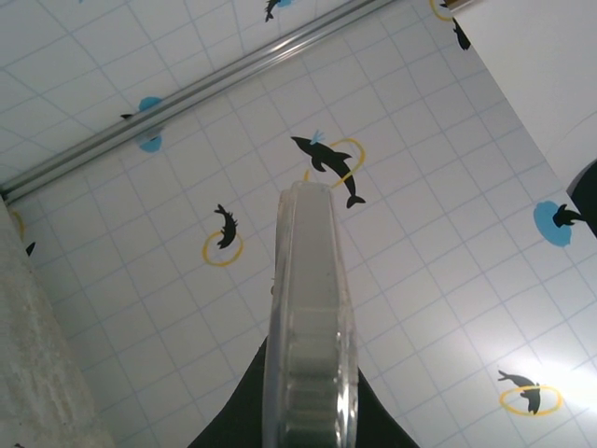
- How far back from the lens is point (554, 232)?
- approx. 0.707 meters
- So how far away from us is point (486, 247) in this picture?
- approx. 0.703 meters
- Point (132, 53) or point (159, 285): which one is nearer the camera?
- point (132, 53)
